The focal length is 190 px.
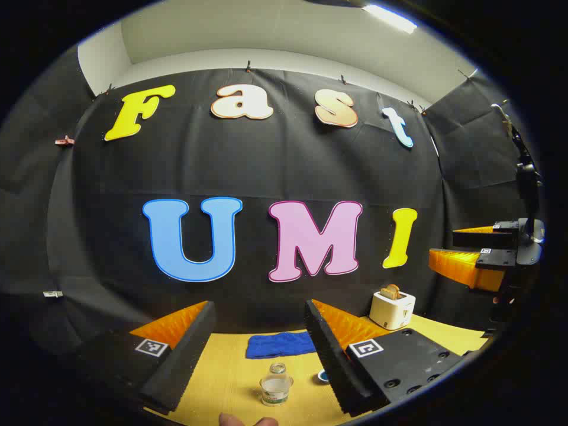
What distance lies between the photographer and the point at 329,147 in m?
0.670

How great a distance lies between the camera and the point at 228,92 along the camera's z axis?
605 millimetres

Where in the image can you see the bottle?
(277, 384)

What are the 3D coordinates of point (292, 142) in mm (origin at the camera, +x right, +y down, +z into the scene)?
(35, -279, 634)

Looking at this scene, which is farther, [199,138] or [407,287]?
[407,287]

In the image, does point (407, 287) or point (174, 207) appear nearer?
point (174, 207)

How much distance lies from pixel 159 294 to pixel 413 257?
44.33 inches

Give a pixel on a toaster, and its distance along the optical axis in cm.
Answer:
(392, 307), 59.1 cm

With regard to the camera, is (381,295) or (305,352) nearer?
(305,352)

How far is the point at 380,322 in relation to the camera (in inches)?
25.05

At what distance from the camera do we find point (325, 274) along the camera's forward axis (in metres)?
0.656

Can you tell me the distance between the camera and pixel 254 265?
0.593 metres

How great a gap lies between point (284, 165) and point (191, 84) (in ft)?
1.924

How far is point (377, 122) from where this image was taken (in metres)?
0.742

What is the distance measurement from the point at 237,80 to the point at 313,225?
2.469ft

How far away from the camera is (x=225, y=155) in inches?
22.66

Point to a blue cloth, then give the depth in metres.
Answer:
(280, 344), 0.551 metres

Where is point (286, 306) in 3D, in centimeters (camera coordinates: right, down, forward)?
(1.7, 38.5, 62.7)

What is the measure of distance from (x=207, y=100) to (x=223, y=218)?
20.57 inches

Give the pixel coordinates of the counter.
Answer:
(233,379)

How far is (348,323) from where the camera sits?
10.1 centimetres
